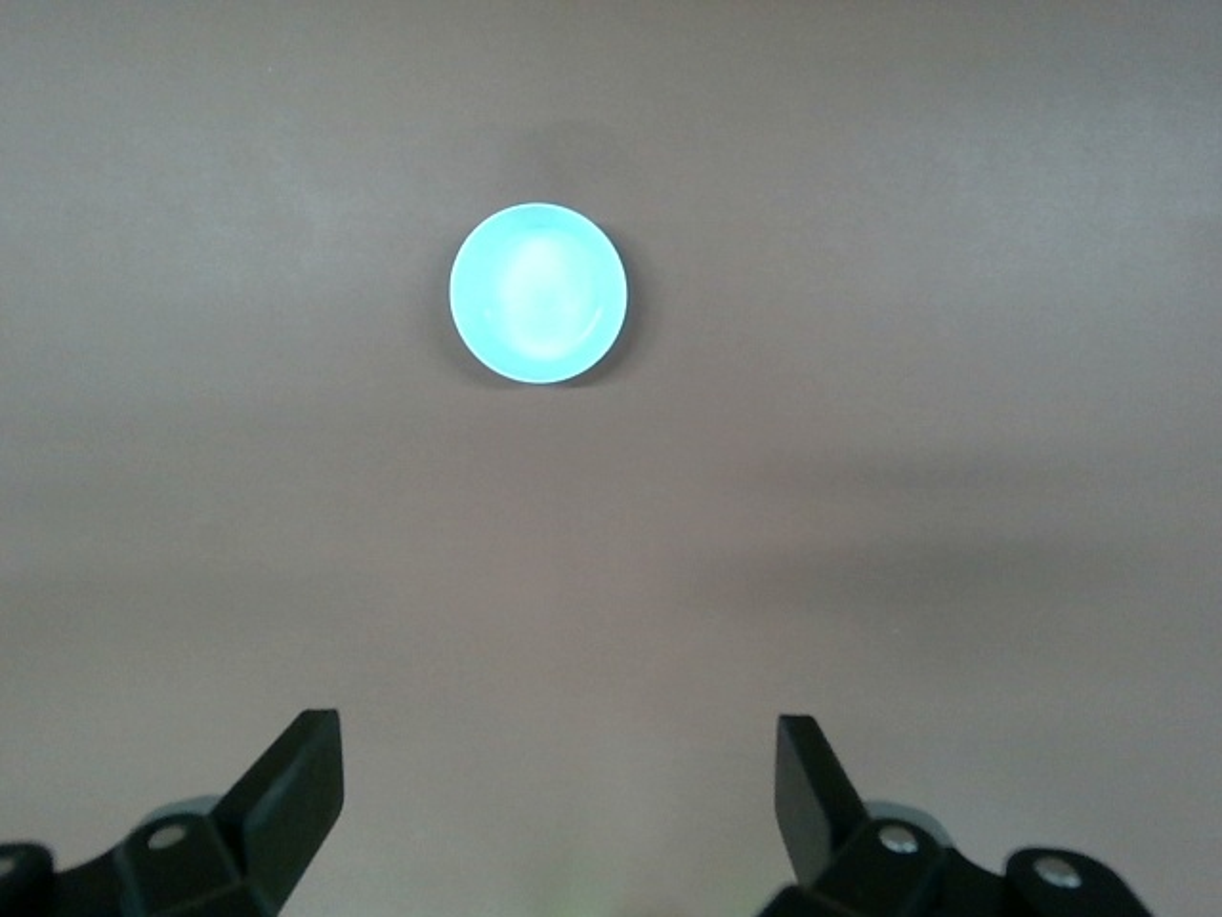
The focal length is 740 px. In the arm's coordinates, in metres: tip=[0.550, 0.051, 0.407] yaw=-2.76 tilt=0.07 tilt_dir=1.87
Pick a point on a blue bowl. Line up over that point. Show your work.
Blue bowl: at (537, 277)
Spot straight below the gripper: (599, 443)
Error right in the picture ≈ -0.042 m
Error up in the picture ≈ 0.123 m
Picture right, in the arm's axes = (cos(yaw), sin(yaw)) = (cos(-2.76), sin(-2.76)) = (-0.928, -0.372)
Picture up, in the arm's axes = (-sin(yaw), cos(yaw)) = (0.372, -0.928)
Move = error right * picture right + error up * picture up = -0.042 * (-0.928, -0.372) + 0.123 * (0.372, -0.928) = (0.085, -0.099) m
New position = tip + move = (0.550, 0.051) + (0.085, -0.099) = (0.635, -0.048) m
Length of the move = sqrt(0.085^2 + (-0.099)^2) = 0.130 m
Lined up already (within 0.02 m)? 0.130 >= 0.02, so no
